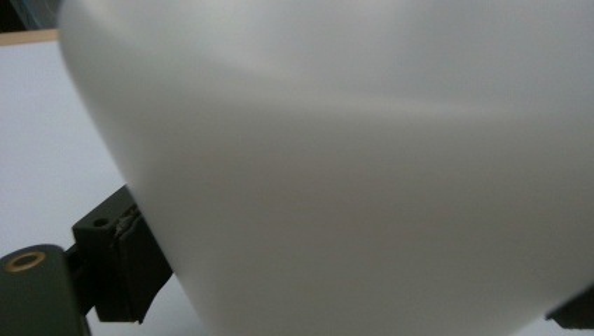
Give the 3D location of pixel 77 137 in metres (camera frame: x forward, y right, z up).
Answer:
(0.206, -0.150, 0.021)

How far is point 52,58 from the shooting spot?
0.289 metres

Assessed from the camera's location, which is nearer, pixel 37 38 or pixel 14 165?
pixel 14 165

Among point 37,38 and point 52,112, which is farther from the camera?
point 37,38

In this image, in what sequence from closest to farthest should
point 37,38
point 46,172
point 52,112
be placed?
point 46,172 < point 52,112 < point 37,38

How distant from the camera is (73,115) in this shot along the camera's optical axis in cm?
22.4

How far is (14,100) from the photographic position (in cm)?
23.8

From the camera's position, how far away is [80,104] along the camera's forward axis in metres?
0.235

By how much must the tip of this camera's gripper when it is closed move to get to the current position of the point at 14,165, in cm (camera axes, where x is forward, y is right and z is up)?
(7.6, -18.5, 0.3)

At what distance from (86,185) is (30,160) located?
0.050 metres

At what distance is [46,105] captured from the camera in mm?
233

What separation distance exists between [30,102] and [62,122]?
0.045m

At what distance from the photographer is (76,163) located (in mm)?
189

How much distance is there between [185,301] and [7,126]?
0.650 feet

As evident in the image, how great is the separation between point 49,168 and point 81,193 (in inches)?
1.40

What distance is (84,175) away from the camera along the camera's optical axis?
182 mm

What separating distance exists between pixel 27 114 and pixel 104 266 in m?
0.231

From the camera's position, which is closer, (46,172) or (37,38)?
(46,172)

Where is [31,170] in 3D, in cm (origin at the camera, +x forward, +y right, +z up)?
(18.5, -16.3, -0.1)

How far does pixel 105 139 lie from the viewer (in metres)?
0.205

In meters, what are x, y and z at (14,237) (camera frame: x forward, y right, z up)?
(0.152, -0.142, -0.035)

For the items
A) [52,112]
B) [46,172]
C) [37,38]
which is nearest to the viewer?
[46,172]

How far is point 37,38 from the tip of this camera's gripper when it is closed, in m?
0.424

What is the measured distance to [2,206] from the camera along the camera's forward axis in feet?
0.542
